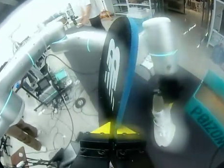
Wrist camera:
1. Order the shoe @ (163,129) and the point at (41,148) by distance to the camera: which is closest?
the shoe @ (163,129)
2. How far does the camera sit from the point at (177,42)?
208 cm
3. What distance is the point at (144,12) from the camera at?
205 cm
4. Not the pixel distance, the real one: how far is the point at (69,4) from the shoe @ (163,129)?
182 cm
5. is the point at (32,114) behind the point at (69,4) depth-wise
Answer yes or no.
yes
